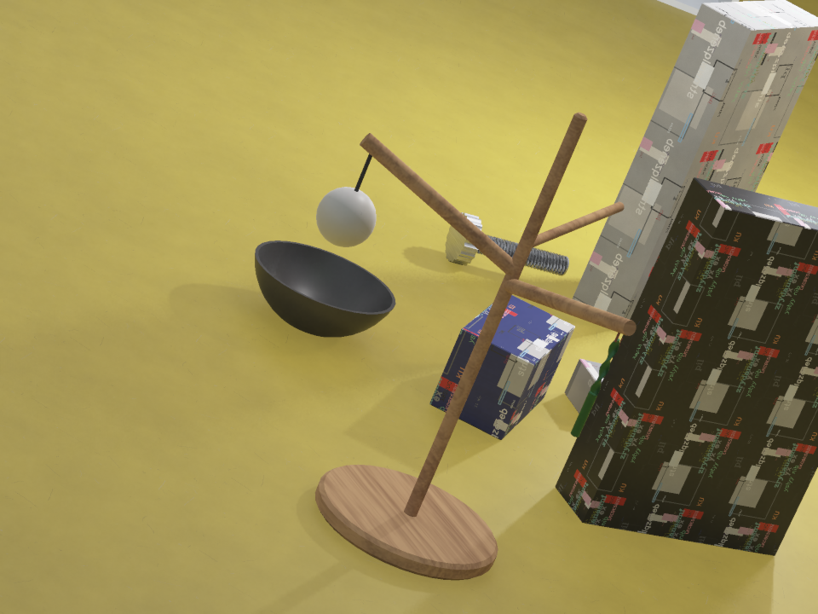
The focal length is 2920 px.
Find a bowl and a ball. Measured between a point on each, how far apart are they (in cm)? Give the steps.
Bowl: pixel (319, 289), depth ≈ 250.3 cm
Ball: pixel (346, 217), depth ≈ 205.6 cm
Offset across the image ≈ 5.8 cm
Depth offset = 250.3 - 205.6 = 44.7 cm
Straight-line distance = √(offset across the image² + depth offset²) = √(5.8² + 44.7²) = 45.1 cm
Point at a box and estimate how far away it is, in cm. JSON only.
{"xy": [703, 134], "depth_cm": 267.9}
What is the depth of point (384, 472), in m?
2.20
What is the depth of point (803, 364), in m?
2.30
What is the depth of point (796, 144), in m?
3.63
